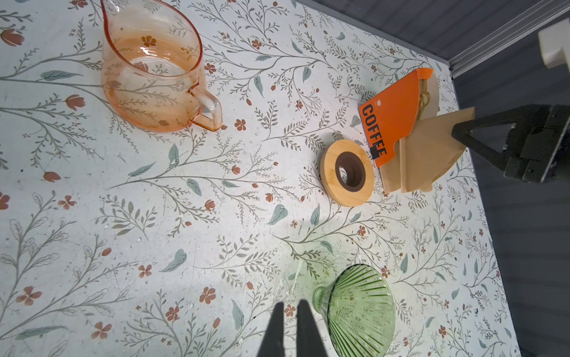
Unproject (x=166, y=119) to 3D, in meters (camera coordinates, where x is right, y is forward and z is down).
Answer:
(-0.128, 0.254, -0.059)

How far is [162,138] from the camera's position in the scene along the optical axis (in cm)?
27.3

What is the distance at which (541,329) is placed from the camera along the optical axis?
0.520m

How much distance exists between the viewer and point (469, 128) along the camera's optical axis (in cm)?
27.7

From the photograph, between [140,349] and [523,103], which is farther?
[523,103]

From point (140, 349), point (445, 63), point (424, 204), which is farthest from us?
point (445, 63)

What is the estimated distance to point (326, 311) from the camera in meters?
0.234

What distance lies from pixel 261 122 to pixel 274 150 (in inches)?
1.66

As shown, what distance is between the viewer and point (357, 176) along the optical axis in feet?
1.207

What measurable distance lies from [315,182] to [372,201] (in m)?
0.117

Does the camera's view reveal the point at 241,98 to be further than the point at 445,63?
No

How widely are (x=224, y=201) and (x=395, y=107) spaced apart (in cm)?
29.5

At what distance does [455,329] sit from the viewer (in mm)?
420

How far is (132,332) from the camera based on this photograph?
223 mm

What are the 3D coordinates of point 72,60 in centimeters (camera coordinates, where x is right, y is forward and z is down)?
(-22.3, 25.1, -11.5)

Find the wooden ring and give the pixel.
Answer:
(348, 172)

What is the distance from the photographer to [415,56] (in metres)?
0.568

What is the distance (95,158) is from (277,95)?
23.8 centimetres
